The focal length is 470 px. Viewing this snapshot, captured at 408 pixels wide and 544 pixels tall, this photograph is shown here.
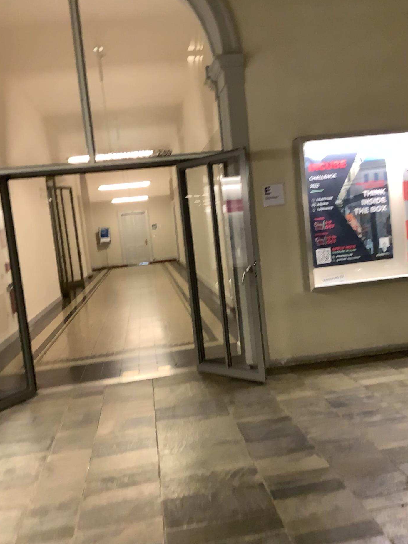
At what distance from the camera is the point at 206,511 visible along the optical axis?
248 cm

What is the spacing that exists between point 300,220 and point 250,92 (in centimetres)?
132

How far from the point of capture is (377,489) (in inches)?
99.4

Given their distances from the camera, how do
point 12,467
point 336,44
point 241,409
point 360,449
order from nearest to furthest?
point 360,449, point 12,467, point 241,409, point 336,44

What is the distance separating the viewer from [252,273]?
14.6 ft

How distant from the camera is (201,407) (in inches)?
152

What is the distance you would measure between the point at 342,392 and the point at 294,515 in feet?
5.59

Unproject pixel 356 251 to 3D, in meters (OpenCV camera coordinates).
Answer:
(1.52, -0.21, 4.71)

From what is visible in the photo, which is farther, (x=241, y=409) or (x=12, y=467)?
(x=241, y=409)

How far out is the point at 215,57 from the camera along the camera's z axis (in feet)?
14.7

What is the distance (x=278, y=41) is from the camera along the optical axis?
4461 mm

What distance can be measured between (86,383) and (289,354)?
2.05m

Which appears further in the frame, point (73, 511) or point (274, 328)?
point (274, 328)

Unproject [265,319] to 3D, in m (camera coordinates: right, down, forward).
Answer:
(0.61, 0.47, 4.68)

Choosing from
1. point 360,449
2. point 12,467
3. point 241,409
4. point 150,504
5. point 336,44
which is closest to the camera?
point 150,504

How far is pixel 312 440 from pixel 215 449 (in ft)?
2.11

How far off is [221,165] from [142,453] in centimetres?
255

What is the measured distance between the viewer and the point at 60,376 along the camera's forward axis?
488cm

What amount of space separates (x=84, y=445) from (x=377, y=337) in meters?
3.10

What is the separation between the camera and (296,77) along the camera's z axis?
4.51 m

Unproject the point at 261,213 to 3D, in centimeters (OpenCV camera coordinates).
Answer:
(57, -58, 467)

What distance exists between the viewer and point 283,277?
183 inches
